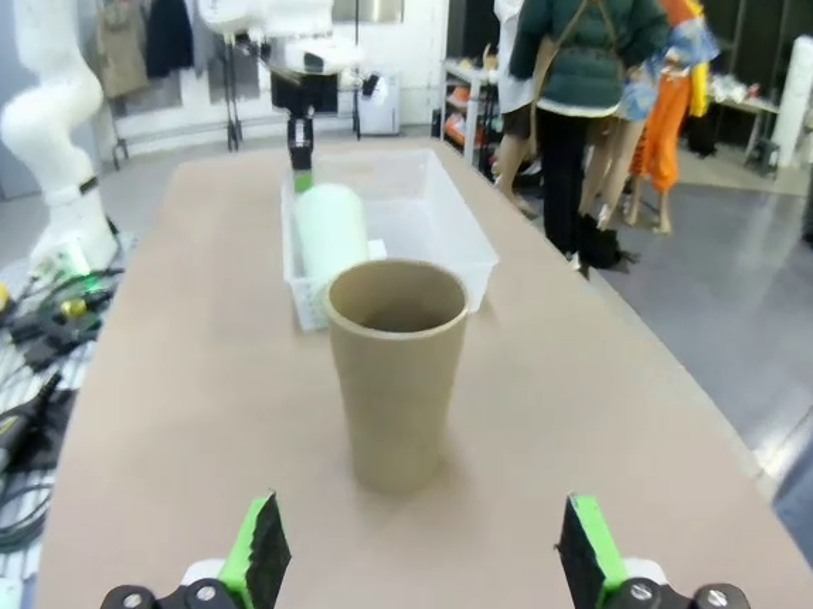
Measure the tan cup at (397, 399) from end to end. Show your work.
Physical size ≈ 16.8 cm
Edges: (397, 261), (397, 492)
Size in pixels = 492 - 261 = 231 px
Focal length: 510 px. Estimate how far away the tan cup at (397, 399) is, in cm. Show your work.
Distance = focal length · physical size / size in pixels = 510 · 16.8 / 231 = 37.1 cm
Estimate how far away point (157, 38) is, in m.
2.90
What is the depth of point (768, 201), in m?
3.65
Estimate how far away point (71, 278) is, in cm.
79.1
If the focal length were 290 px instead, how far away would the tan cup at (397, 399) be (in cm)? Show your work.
Distance = focal length · physical size / size in pixels = 290 · 16.8 / 231 = 21.1 cm
